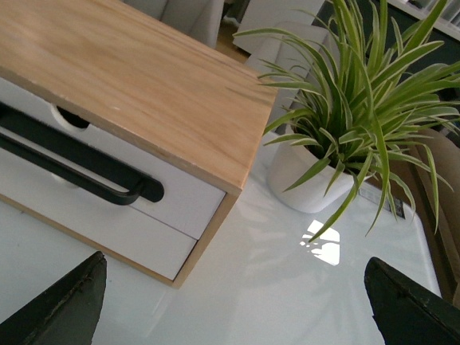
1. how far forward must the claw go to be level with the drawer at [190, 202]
186 mm.
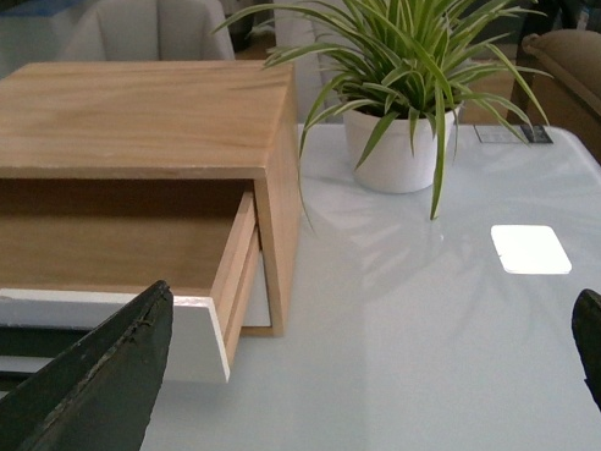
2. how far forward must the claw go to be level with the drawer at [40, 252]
272 mm.
